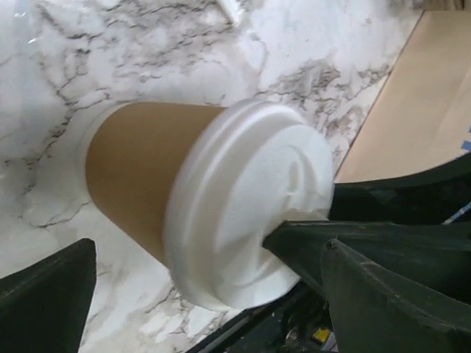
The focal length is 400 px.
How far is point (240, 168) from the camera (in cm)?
12.9
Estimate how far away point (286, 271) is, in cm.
17.6
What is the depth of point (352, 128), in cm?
43.6
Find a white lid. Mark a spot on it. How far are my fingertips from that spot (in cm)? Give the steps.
Where the fingertips would meet: pixel (208, 248), depth ≈ 14.9 cm
White lid: pixel (257, 171), depth ≈ 13.6 cm
Ahead = object depth − fingertip depth = 13.6 − 14.9 = -1.3 cm
Right of the fingertips ≈ 1.7 cm
Down from the fingertips ≈ -2.8 cm
Straight-line distance = √(ahead² + right² + down²) = √((-1.3)² + 1.7² + (-2.8)²) = 3.5 cm
